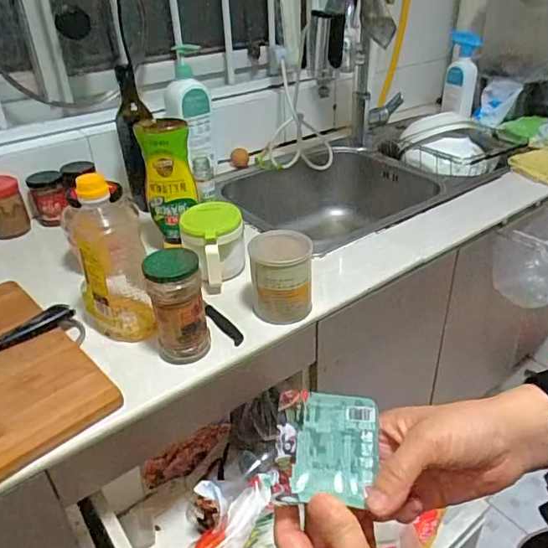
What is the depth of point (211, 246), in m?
0.73
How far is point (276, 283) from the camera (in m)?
0.66
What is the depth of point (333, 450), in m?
0.33
